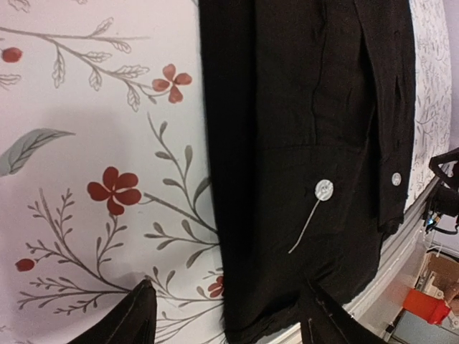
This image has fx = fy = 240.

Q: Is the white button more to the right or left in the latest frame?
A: right
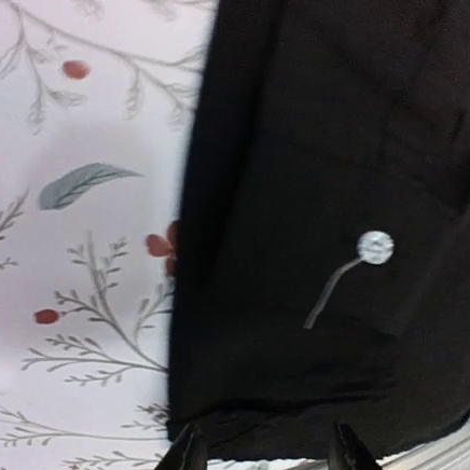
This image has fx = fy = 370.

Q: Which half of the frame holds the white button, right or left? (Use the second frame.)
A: right
